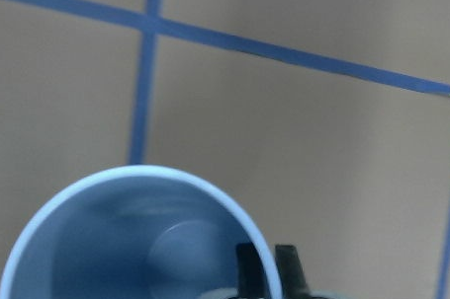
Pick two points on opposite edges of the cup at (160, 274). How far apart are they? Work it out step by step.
Real size ≈ 8.0 cm
Edges: (2, 274), (278, 275)
Size in pixels = √((278 − 2)² + (275 − 274)²) = 276 px
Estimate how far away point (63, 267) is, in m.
0.160
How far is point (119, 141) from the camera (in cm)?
28.7
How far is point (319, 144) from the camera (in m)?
0.323
